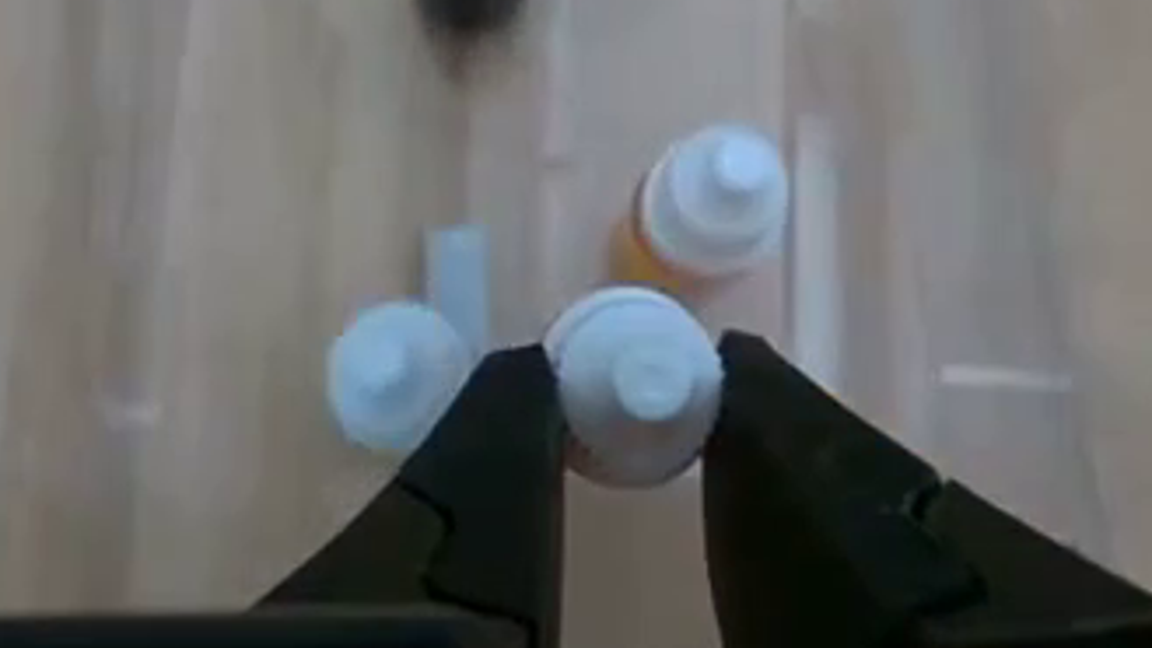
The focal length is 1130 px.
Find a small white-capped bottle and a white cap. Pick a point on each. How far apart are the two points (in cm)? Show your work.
Small white-capped bottle: at (397, 362), depth ≈ 15.5 cm
White cap: at (632, 345), depth ≈ 9.5 cm
Difference across the image ≈ 2.8 cm
Depth difference = 15.5 - 9.5 = 6.0 cm
Distance = √(difference across the image² + depth difference²) = √(2.8² + 6.0²) = 6.6 cm
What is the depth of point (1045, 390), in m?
0.165
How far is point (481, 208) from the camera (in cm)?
17.3
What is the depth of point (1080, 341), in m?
0.167
